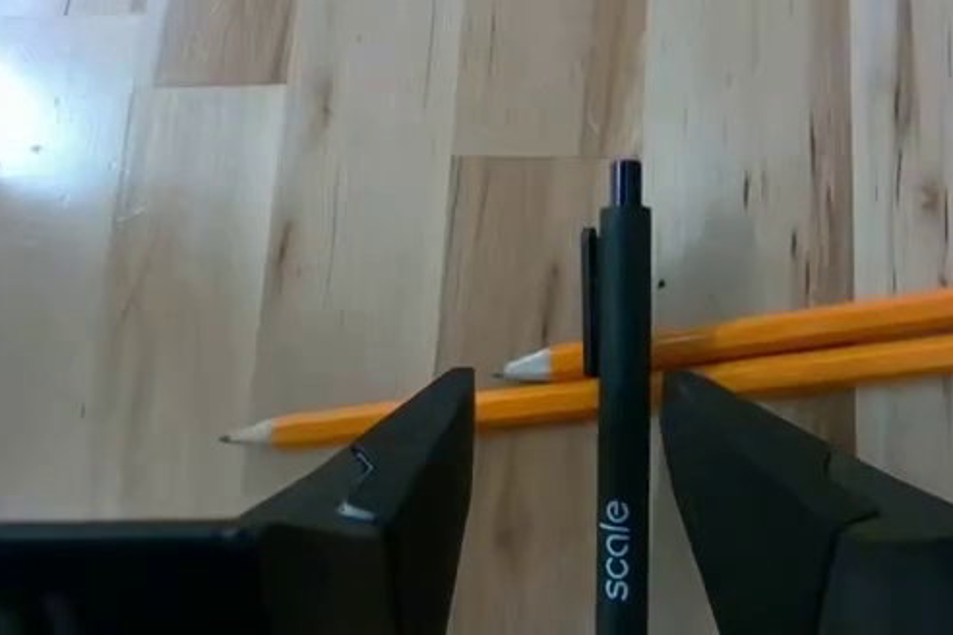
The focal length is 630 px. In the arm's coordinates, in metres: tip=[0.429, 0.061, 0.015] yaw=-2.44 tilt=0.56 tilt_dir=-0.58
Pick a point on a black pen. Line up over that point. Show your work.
Black pen: at (622, 364)
Going straight down, the gripper lands at: (584, 401)
Error right in the picture ≈ 0.007 m
Error up in the picture ≈ 0.006 m
Picture right, in the arm's axes = (cos(yaw), sin(yaw)) = (cos(-2.44), sin(-2.44)) = (-0.764, -0.645)
Picture up, in the arm's axes = (-sin(yaw), cos(yaw)) = (0.645, -0.764)
Move = error right * picture right + error up * picture up = 0.007 * (-0.764, -0.645) + 0.006 * (0.645, -0.764) = (-0.001, -0.009) m
Target = tip + move = (0.429, 0.061) + (-0.001, -0.009) = (0.428, 0.052) m
Length of the move = sqrt((-0.001)^2 + (-0.009)^2) = 0.009 m
Lined up already (within 0.02 m)? 0.009 < 0.02, so yes
